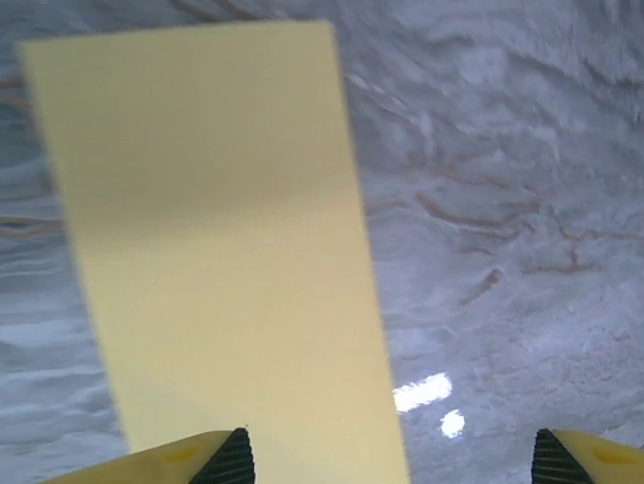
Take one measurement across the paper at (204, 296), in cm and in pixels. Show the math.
Physical size ≈ 9.6 cm
Endpoints: (92, 316), (370, 268)
Size in pixels = √((370 − 92)² + (316 − 268)²) = 282 px
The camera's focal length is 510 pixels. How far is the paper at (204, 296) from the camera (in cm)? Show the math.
Distance from the camera = focal length × physical size / size in pixels = 510 × 9.6 / 282 = 17.4 cm
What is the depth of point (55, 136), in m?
0.15
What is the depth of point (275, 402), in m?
0.19
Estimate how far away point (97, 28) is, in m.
0.15
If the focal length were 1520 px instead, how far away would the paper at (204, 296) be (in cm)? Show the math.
Distance from the camera = focal length × physical size / size in pixels = 1520 × 9.6 / 282 = 51.7 cm
